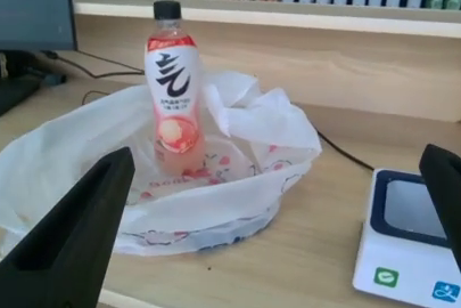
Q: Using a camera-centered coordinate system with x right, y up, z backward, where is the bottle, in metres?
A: -0.087, 0.115, -0.421
